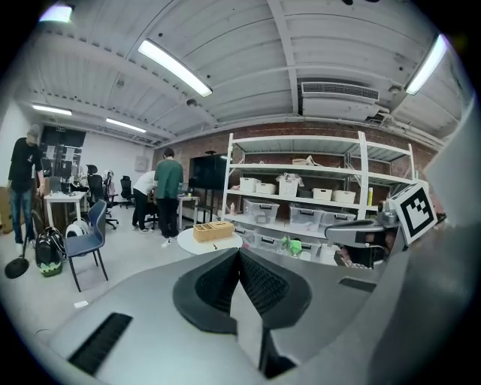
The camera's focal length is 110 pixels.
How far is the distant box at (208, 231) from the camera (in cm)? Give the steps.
Actual size ≈ 32.0 cm
Edge pixels: (193, 234), (234, 228)
Size in the image = sqrt((234 - 193)^2 + (234 - 228)^2) = 41 px
Depth = focal length * actual size / size in the image = 110 * 32.0 / 41 = 85.9 cm
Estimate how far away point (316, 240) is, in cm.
140.3
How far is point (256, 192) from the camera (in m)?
1.651
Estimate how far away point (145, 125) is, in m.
2.705
